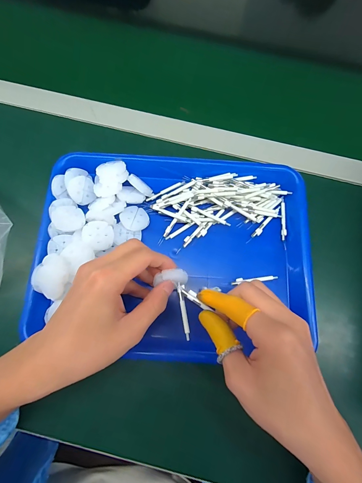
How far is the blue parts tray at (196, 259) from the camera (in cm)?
29.7
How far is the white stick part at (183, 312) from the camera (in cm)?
23.6
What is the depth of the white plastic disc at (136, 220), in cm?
30.5
